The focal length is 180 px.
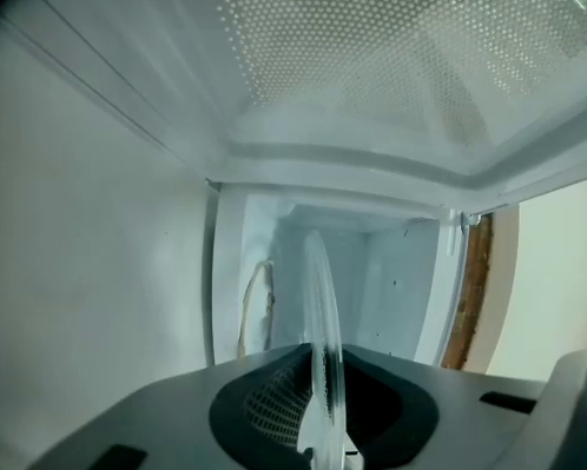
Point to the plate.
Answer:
(322, 309)

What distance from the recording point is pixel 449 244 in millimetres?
121

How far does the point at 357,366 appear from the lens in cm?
6.7

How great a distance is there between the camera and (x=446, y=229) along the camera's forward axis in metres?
0.12

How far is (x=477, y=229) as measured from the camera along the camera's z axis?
423 millimetres

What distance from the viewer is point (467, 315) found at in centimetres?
39.3

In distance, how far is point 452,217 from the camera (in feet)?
0.39

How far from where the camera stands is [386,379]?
52 mm

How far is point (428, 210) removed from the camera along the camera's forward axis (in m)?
0.13
